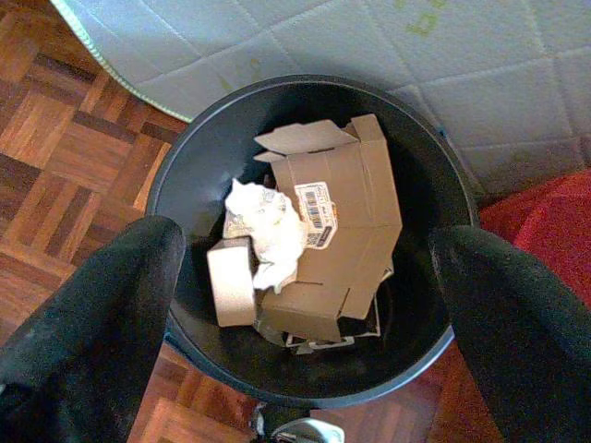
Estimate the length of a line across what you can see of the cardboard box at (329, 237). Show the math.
Physical span: about 22.2 cm
Opposite edges: (324, 120), (335, 342)
Span in the image = sqrt((335 - 324)^2 + (342 - 120)^2) = 222 px
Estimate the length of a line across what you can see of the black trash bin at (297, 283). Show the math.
Physical span: about 29.3 cm
Opposite edges: (272, 402), (341, 79)
Span in the image = sqrt((341 - 272)^2 + (402 - 79)^2) = 330 px
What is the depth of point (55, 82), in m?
0.69
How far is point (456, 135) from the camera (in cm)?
39.6
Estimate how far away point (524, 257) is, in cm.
7.7
